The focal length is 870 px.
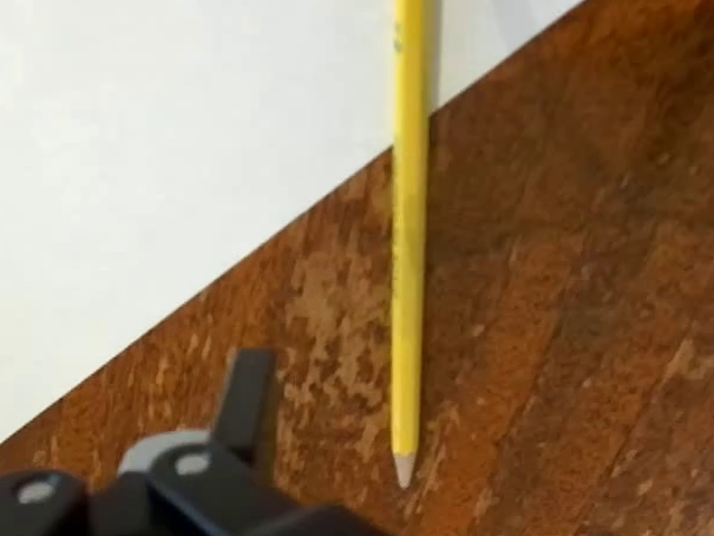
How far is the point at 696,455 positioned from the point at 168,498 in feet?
0.561

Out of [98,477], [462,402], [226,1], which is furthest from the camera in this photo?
[98,477]

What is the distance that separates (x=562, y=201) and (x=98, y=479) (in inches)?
6.43

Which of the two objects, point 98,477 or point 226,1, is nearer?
point 226,1

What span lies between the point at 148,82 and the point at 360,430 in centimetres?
11.0

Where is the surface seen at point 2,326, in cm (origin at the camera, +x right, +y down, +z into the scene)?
(-9.5, 1.6, 23.1)

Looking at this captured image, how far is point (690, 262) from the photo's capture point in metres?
0.200

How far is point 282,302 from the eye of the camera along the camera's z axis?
0.713 feet

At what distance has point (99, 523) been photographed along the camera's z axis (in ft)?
0.359

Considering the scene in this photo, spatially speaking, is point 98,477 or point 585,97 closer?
point 585,97

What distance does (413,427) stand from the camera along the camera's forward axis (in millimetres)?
229

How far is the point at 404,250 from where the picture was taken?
19.8cm

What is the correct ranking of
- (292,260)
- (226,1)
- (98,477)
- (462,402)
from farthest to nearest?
(98,477)
(462,402)
(292,260)
(226,1)

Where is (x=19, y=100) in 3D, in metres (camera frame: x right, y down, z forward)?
(-0.076, -0.037, 0.194)

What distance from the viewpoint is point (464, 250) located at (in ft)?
0.668

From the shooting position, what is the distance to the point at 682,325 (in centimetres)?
21.0

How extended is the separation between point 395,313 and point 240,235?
0.138 feet

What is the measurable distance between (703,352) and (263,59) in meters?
0.127

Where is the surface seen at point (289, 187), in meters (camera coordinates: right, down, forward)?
(-0.015, -0.018, 0.198)

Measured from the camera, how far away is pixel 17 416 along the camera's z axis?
0.818 ft

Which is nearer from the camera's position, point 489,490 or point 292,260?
point 292,260

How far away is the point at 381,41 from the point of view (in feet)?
0.584

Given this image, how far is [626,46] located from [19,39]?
126mm
